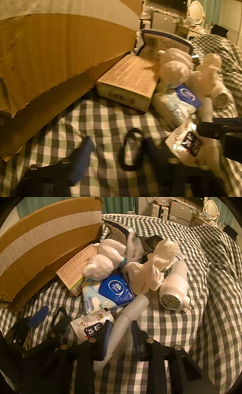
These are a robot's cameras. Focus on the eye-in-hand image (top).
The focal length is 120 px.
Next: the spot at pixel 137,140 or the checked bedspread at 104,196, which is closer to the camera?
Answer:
The checked bedspread at 104,196
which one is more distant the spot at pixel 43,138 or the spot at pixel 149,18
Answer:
The spot at pixel 149,18
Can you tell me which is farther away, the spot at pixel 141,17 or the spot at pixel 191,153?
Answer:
The spot at pixel 141,17
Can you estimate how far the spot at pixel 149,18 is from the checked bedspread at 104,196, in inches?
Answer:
73.0 inches
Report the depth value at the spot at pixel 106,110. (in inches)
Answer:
5.7 inches
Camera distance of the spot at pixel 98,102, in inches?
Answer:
6.1 inches
